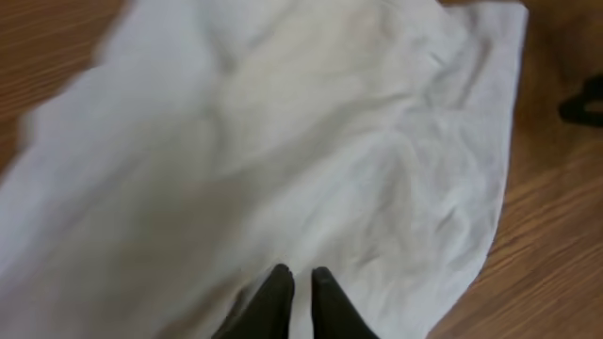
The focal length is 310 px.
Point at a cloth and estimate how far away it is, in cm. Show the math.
Position in the image: (311, 141)
Edges: (8, 169), (507, 169)
Apparent size = 507 - 8 = 499 px
Real size: about 37.4 cm
Depth = focal length * real size / apparent size = 310 * 37.4 / 499 = 23.2 cm
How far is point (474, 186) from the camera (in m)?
0.260
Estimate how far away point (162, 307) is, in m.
0.206
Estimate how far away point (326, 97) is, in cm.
23.7
